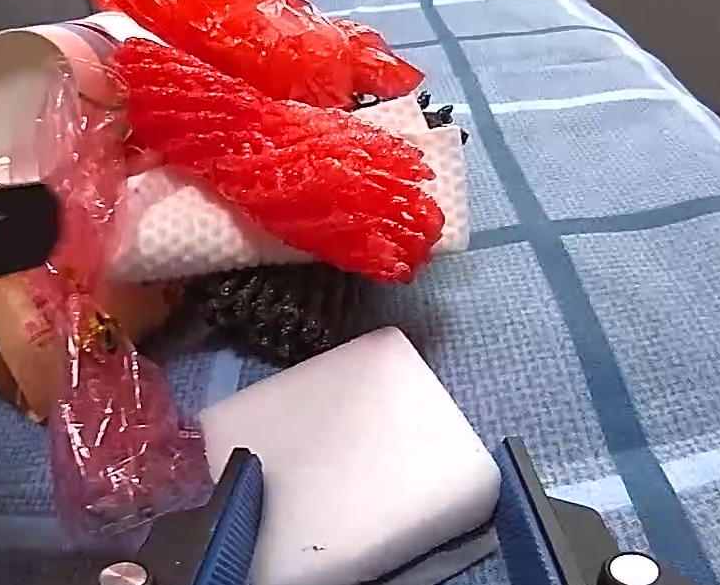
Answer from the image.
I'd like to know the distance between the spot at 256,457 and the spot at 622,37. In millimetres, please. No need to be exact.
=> Roughly 355 mm.
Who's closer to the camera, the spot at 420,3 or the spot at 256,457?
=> The spot at 256,457.
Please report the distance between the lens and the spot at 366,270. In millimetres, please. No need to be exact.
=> Roughly 145 mm.
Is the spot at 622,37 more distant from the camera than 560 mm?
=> No.
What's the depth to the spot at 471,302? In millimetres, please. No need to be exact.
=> Roughly 187 mm.
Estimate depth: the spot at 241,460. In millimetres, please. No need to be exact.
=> Roughly 111 mm.
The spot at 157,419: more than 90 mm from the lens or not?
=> Yes.
